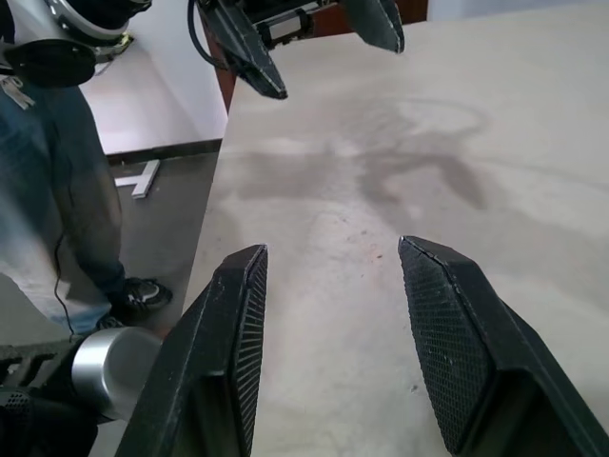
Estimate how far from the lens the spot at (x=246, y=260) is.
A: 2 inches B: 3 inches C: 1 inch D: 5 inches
B
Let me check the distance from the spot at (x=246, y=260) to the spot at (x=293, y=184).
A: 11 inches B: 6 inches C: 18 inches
A
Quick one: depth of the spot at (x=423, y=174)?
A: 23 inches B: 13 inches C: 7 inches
B
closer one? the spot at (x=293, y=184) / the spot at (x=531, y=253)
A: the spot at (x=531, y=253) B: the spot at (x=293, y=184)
A
